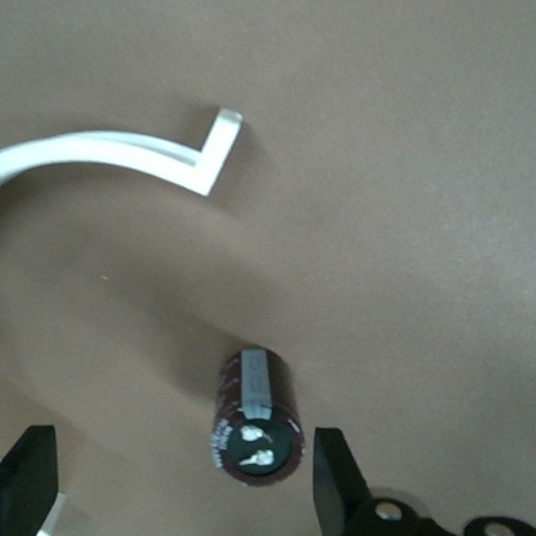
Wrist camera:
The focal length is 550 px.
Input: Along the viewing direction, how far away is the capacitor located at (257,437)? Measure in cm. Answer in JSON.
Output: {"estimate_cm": 16.2}
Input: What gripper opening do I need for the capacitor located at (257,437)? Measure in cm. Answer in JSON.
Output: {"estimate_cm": 2.4}
